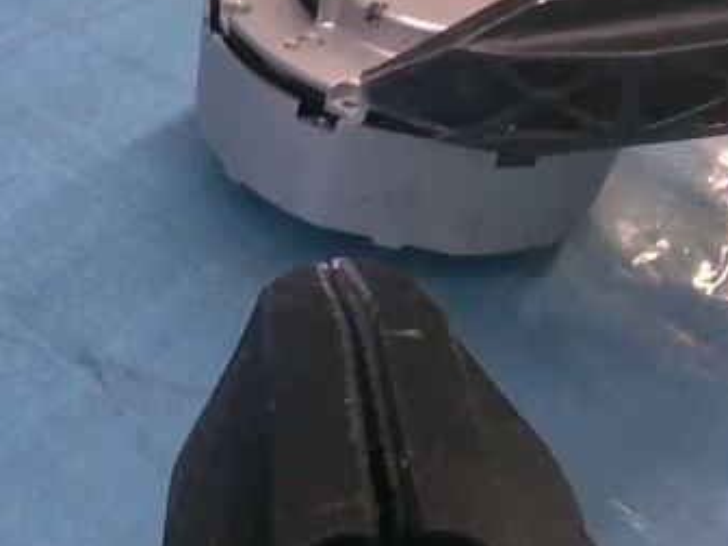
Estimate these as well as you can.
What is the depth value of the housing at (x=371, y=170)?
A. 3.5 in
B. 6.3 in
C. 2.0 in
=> B
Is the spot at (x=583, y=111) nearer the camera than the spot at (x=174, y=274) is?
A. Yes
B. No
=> A
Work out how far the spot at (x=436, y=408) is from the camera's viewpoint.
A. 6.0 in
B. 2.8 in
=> B
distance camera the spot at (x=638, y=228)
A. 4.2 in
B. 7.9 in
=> B
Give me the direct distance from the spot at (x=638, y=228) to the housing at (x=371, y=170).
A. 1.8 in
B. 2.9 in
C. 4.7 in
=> B
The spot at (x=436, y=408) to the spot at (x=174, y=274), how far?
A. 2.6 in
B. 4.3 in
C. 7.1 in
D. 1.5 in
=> B
